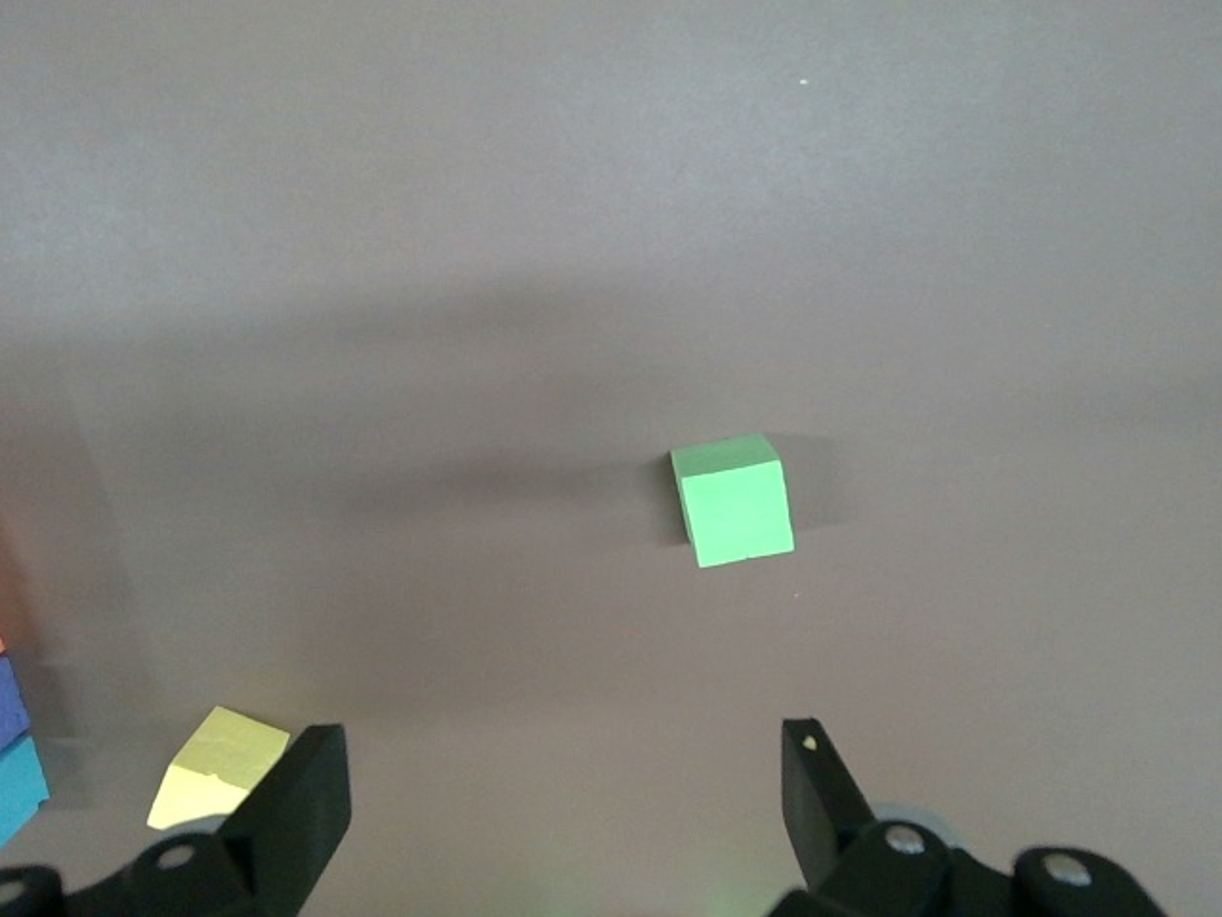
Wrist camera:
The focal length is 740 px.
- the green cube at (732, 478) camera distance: 17.1in
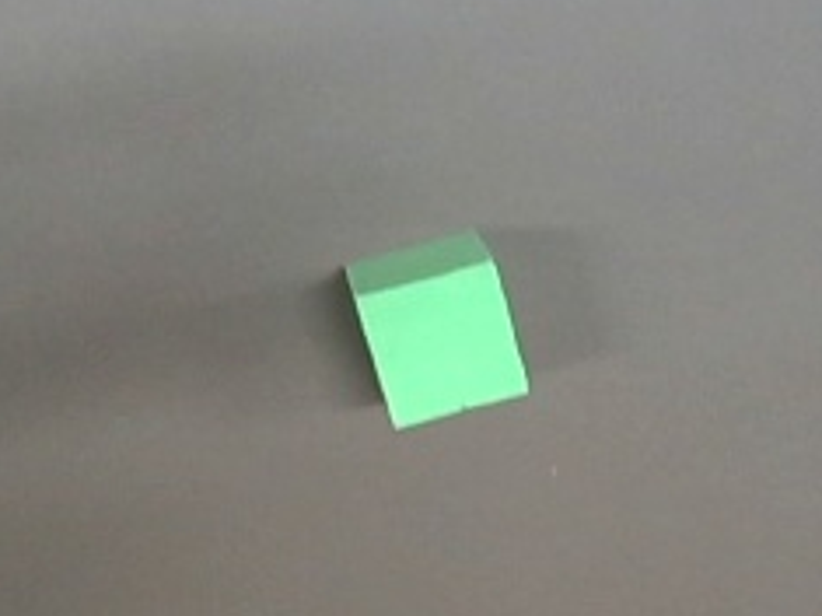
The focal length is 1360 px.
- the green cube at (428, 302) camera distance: 21.9in
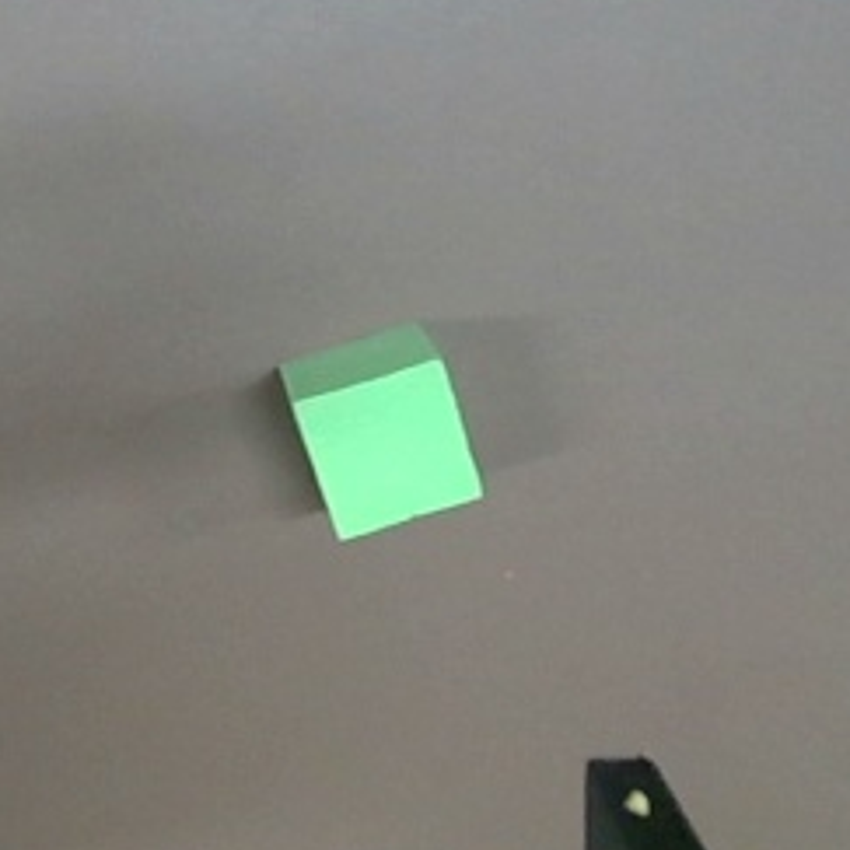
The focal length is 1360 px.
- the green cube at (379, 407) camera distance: 20.3in
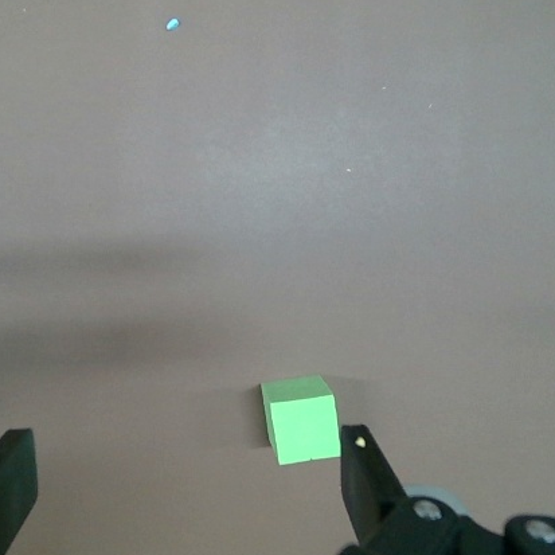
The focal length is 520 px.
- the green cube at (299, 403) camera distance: 18.6in
